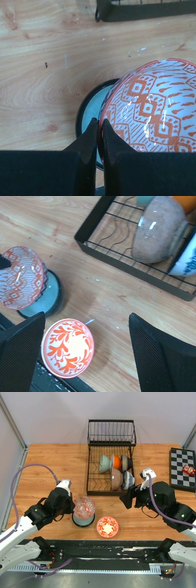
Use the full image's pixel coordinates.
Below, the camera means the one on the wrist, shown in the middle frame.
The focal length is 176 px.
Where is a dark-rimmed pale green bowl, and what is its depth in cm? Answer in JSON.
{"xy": [46, 300], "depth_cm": 39.4}
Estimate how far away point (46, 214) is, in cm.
55.0
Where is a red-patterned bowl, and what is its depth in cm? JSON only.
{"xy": [19, 282], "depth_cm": 32.7}
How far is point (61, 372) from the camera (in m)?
0.349
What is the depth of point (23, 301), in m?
0.314
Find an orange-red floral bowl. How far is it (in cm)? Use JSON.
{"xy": [67, 347], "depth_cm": 39.3}
